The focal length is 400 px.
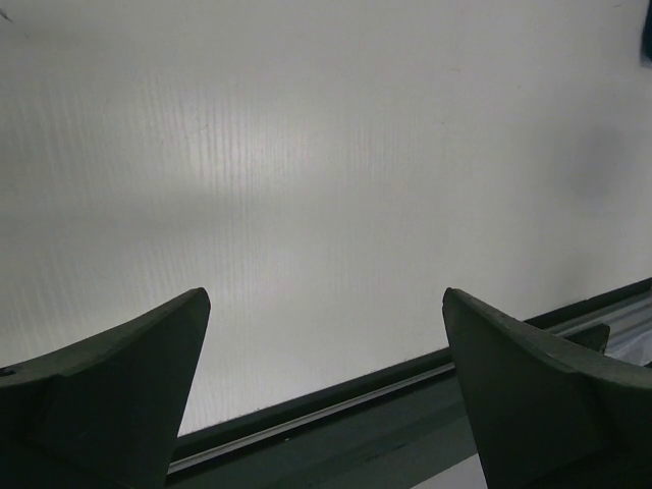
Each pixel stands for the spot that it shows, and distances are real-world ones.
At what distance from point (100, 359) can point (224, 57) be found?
21.2 centimetres

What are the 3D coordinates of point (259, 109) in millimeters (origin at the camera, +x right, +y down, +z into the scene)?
(-42, -94, 258)

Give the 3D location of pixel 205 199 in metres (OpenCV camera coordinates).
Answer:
(-0.077, -0.036, 0.258)

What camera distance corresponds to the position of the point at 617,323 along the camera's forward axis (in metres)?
0.593

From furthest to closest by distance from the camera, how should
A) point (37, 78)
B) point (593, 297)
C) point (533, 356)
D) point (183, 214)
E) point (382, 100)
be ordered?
1. point (593, 297)
2. point (382, 100)
3. point (183, 214)
4. point (37, 78)
5. point (533, 356)

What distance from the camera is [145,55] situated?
221 millimetres

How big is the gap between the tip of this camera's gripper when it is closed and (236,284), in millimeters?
148

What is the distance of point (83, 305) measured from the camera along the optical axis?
0.241m

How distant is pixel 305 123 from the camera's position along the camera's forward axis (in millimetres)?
276

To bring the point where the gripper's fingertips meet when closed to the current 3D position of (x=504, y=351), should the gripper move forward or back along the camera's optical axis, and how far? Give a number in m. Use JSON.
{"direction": "back", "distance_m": 0.052}

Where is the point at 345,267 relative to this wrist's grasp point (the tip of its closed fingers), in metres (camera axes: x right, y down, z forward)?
(0.019, -0.007, 0.176)

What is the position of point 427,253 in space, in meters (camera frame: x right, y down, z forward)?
(0.094, -0.001, 0.365)

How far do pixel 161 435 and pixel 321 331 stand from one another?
0.225 metres

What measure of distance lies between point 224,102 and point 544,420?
0.774ft

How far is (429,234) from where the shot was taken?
1.183ft

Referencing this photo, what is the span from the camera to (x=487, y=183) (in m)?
0.380

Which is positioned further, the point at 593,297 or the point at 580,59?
the point at 593,297

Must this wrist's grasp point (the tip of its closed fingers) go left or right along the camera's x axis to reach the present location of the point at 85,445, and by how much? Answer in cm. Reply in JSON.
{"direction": "left", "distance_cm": 4.4}

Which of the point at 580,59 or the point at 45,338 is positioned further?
the point at 580,59

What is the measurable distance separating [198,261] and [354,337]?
154 millimetres

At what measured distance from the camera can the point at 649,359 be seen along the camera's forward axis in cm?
68.9

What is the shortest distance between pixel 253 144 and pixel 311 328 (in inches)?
5.95

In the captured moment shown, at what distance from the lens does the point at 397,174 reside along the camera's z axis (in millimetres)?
326

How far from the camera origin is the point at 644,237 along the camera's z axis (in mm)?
571

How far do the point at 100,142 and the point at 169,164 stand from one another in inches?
1.49

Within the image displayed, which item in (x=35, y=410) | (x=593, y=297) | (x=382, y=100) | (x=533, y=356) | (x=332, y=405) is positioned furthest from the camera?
(x=593, y=297)

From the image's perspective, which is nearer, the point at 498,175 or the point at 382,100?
the point at 382,100
